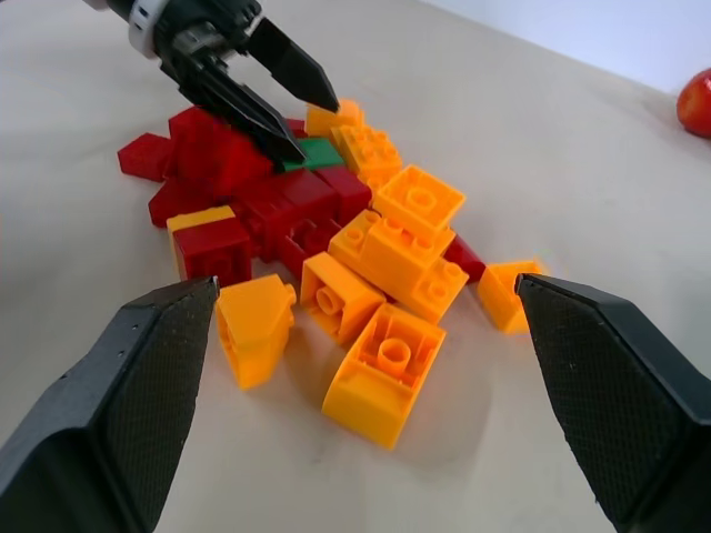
Query: camera to the point at column 374, row 172 longer than camera to the point at column 246, row 215?
(a) Yes
(b) No
Result: (a)
Query: Depth comparison between the point at column 230, row 302 and the point at column 124, row 509: which is farther?
(a) the point at column 230, row 302
(b) the point at column 124, row 509
Result: (a)
Query: is the point at column 380, row 225 further away than 470 millimeters from cam
(a) No
(b) Yes
Result: (a)
Query: Which is further off, the point at column 153, row 207 or the point at column 112, row 410?
(a) the point at column 153, row 207
(b) the point at column 112, row 410
Result: (a)
